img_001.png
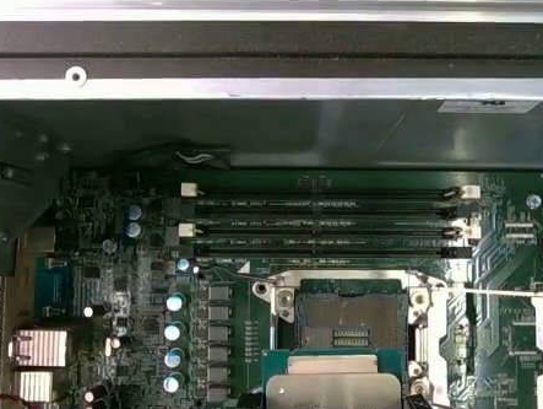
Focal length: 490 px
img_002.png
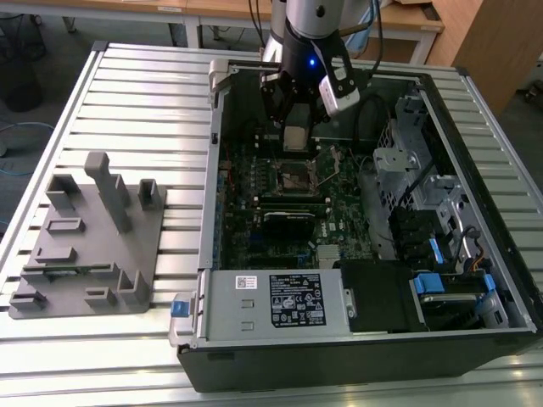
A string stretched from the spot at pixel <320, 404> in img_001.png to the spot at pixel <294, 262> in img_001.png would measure 113 millimeters.
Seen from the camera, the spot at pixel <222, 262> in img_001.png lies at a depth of 260 millimeters.
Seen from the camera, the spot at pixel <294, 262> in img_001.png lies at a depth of 257 millimeters.
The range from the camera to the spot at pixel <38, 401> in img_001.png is 231 millimeters.
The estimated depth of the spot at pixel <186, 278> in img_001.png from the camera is 260 millimeters.
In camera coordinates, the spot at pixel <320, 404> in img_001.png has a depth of 149 millimeters.
